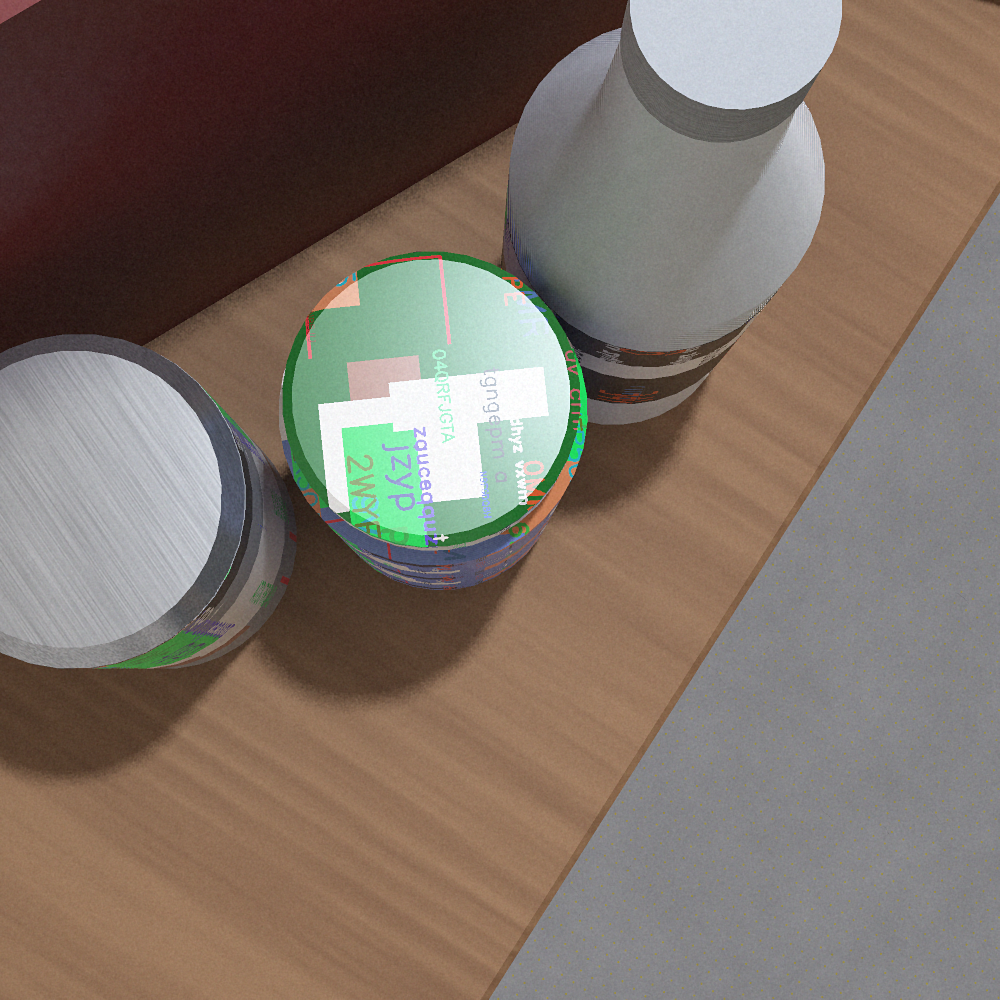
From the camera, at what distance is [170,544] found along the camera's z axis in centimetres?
36.9

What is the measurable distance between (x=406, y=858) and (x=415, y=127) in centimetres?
18.3

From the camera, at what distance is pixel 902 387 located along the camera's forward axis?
132.3 cm

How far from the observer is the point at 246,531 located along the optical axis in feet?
1.252

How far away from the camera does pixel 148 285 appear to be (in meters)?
0.447

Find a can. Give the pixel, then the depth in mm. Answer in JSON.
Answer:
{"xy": [130, 512], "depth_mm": 370}

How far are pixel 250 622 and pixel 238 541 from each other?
8.7 centimetres

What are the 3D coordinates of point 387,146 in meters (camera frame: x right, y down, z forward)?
(-0.027, -0.084, 0.453)

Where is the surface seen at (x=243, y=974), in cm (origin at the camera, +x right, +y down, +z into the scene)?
(-6.5, 12.0, 48.2)

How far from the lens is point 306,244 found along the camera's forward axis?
0.495m

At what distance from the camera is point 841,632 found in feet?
4.289

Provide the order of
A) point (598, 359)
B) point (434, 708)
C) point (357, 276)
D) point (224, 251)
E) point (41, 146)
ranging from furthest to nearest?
point (434, 708), point (224, 251), point (598, 359), point (357, 276), point (41, 146)

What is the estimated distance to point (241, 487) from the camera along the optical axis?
374mm

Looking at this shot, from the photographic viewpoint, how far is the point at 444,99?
44.4 centimetres

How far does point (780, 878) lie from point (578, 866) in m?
0.137

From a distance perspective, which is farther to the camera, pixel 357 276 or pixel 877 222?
pixel 877 222

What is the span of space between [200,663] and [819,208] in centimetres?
20.7

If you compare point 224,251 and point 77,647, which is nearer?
point 77,647
